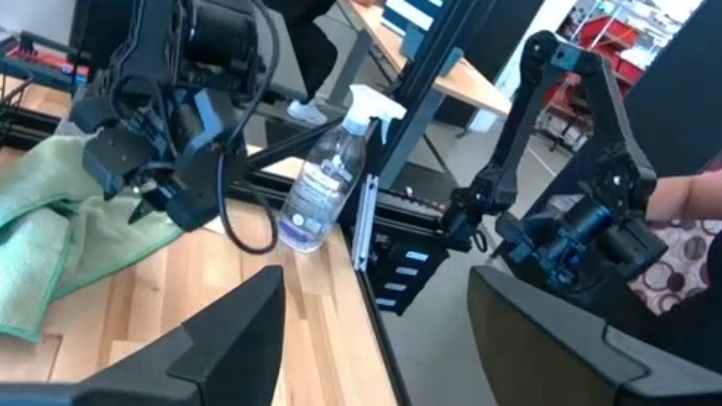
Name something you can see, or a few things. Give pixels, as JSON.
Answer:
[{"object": "clear spray bottle", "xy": [325, 184]}]

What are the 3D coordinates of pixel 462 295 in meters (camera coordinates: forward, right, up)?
(2.471, 0.519, -0.479)

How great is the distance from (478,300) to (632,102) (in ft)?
8.815

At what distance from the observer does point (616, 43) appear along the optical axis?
4423 millimetres

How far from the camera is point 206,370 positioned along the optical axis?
0.060 meters

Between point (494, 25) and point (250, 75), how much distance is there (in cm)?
384.6

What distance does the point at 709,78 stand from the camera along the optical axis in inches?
83.69

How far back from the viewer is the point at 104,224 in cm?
53.1

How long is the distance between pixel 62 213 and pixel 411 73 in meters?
0.471

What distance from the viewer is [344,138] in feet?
2.120

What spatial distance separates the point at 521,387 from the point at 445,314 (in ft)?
7.463

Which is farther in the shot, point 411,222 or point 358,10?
point 358,10

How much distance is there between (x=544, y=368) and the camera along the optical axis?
7.7cm

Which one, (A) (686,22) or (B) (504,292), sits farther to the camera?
(A) (686,22)

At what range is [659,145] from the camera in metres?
2.258

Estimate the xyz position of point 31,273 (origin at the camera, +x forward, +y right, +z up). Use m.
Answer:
(0.415, -0.303, -0.065)

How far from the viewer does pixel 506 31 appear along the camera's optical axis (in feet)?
13.036
